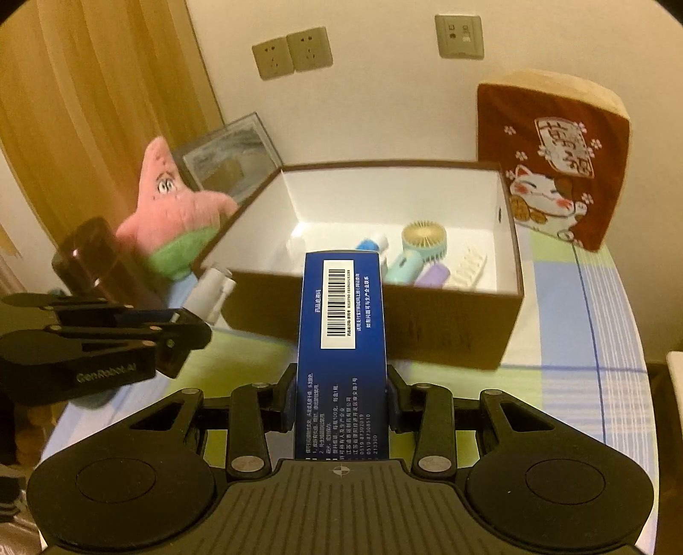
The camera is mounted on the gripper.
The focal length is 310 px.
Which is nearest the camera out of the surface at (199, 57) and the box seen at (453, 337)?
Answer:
It looks like the box seen at (453, 337) is nearer.
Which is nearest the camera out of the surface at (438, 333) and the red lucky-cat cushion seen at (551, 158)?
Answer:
It looks like the surface at (438, 333) is nearer.
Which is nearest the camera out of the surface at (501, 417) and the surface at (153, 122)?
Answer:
It looks like the surface at (501, 417) is nearer.
